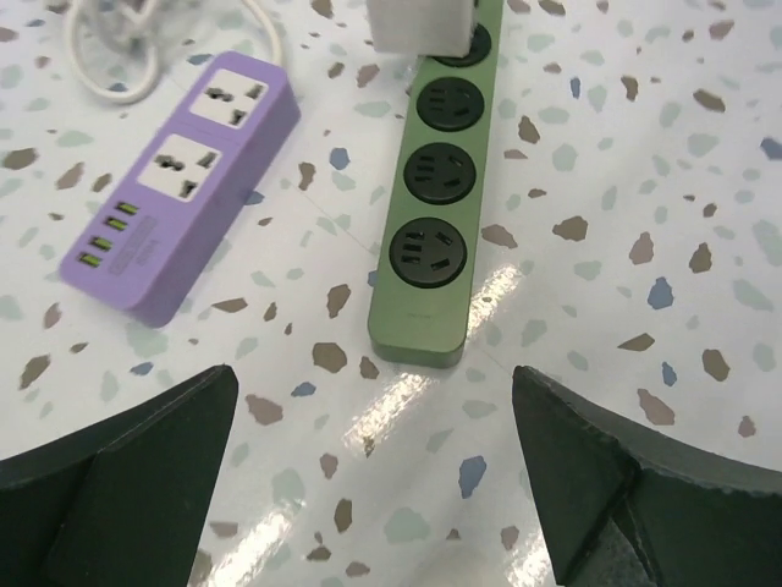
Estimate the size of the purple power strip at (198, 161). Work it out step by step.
True size ≈ 15.6 cm
Endpoints: (107, 304), (263, 62)
Size in the image = √((263 - 107)² + (304 - 62)²) = 288 px
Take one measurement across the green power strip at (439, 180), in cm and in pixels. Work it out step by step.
True size ≈ 4.5 cm
Endpoints: (395, 175), (483, 185)
Size in the image = √((483 - 395)² + (185 - 175)²) = 89 px
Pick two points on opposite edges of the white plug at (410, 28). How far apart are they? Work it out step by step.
True size ≈ 5.5 cm
Endpoints: (370, 28), (473, 28)
Size in the image = 473 - 370 = 103 px
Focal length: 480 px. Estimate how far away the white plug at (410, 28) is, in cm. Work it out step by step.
Distance = focal length × true size / size in the image = 480 × 5.5 / 103 = 25.6 cm
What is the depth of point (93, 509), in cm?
7.8
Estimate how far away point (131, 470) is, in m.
0.089
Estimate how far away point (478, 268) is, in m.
0.255
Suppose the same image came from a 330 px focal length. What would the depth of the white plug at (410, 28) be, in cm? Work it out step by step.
Distance = focal length × true size / size in the image = 330 × 5.5 / 103 = 17.6 cm
